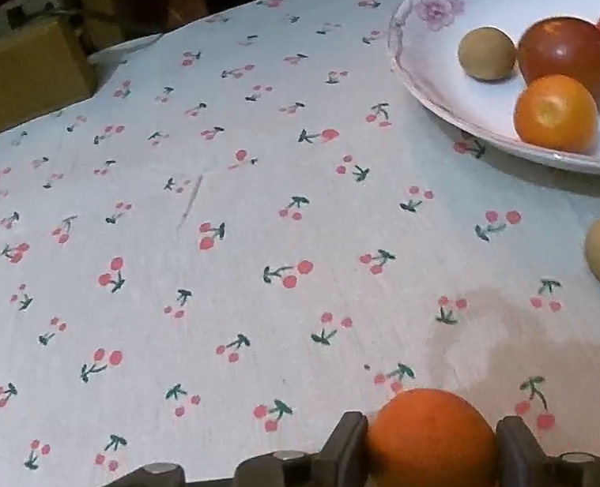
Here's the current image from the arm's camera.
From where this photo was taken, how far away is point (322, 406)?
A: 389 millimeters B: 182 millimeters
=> B: 182 millimeters
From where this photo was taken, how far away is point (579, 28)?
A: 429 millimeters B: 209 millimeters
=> B: 209 millimeters
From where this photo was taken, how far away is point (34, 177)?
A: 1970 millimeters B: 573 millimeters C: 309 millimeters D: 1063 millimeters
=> C: 309 millimeters
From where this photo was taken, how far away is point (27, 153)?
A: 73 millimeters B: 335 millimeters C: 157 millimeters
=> B: 335 millimeters
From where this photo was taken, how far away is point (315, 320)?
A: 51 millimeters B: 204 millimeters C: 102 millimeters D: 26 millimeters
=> B: 204 millimeters
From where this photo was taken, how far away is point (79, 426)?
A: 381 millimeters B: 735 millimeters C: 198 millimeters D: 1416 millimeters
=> C: 198 millimeters
